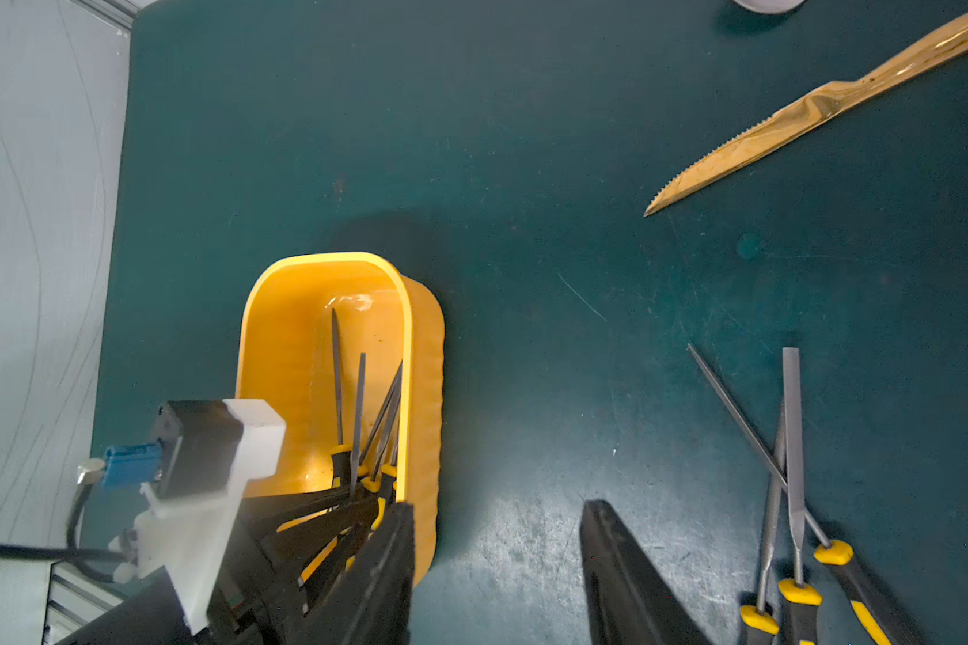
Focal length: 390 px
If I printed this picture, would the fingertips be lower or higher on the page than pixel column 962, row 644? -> Higher
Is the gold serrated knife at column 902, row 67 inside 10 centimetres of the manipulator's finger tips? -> No
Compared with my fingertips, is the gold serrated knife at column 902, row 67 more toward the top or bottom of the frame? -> Top
